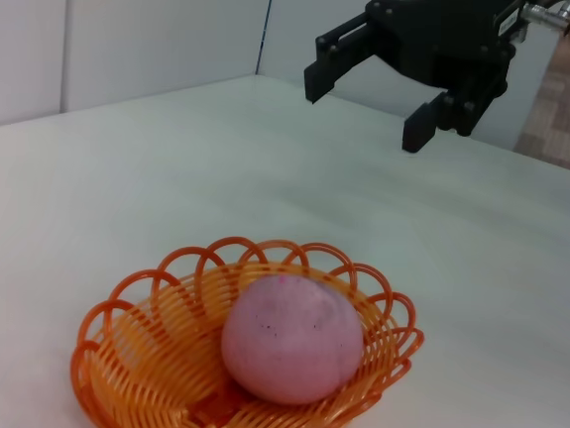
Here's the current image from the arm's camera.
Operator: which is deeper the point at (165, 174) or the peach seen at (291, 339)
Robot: The point at (165, 174).
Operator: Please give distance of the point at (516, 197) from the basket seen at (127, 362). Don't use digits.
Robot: Forty-seven centimetres.
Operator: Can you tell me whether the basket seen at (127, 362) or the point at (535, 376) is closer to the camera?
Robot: The basket seen at (127, 362).
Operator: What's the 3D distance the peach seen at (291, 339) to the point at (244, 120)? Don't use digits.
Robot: Forty-three centimetres.
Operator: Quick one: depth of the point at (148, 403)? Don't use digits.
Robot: Twenty-four centimetres.
